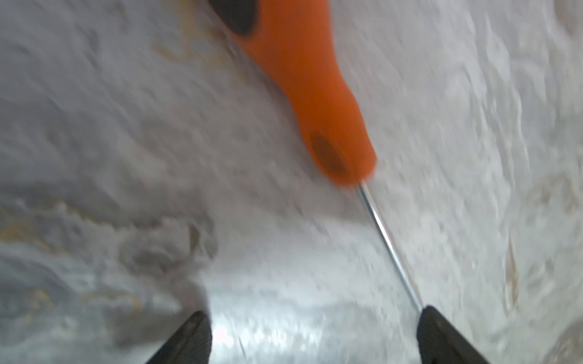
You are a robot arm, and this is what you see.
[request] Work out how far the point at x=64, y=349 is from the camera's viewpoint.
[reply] 4 inches
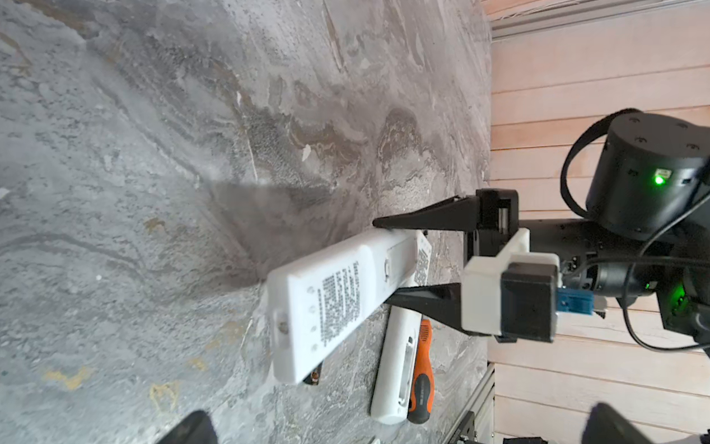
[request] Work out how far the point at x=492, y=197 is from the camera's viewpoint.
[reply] 10 inches
